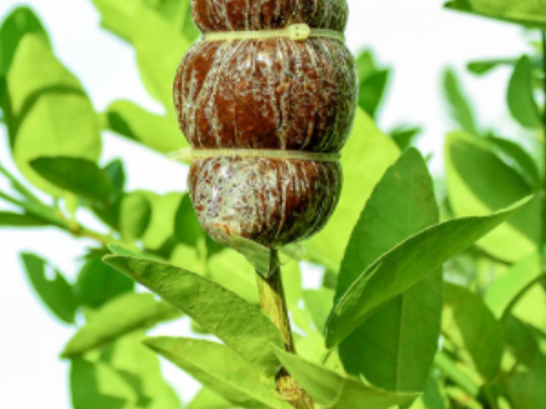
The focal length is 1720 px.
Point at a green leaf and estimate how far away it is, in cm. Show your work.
Position in the image: (410, 311)
Edges: (388, 389), (406, 149)
Size in pixels = sqrt((406 - 388)**2 + (389 - 149)**2) = 241 px
True size ~ 8.9 cm
Depth = focal length * true size / size in pixels = 1720 * 8.9 / 241 = 63.5 cm
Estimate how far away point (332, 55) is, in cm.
56.4
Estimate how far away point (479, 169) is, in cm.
84.6
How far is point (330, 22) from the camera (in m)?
0.572
